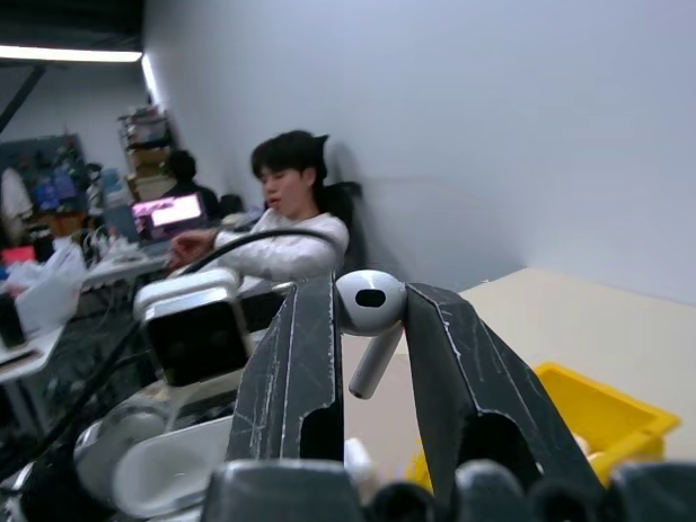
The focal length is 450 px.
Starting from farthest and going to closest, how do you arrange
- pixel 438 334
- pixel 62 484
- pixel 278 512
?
pixel 62 484 > pixel 438 334 > pixel 278 512

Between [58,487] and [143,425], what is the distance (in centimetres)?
7.3

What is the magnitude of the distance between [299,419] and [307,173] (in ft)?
3.996

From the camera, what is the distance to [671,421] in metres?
0.333

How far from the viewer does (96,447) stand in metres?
0.266

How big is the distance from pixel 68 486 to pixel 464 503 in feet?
1.024

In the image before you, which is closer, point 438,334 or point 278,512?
point 278,512

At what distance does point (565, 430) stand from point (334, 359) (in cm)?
3.4

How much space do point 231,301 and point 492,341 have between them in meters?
0.158

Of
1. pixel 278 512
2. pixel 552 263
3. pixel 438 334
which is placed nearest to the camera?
pixel 278 512

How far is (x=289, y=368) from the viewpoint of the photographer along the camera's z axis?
0.213 ft

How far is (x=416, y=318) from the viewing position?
0.093 metres

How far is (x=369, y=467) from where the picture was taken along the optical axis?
0.410 m

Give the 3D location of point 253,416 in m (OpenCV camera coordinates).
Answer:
(-0.013, 0.021, 0.060)

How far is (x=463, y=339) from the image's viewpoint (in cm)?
7.1

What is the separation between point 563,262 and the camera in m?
0.788

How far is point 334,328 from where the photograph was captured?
2.91 inches

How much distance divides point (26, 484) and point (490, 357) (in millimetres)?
325

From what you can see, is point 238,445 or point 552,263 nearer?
point 238,445

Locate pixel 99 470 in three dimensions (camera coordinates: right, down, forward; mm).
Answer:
(-151, 128, 266)

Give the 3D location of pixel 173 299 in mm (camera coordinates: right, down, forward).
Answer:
(-82, 18, 208)

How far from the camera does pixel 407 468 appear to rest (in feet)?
1.343

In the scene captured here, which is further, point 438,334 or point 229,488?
point 438,334
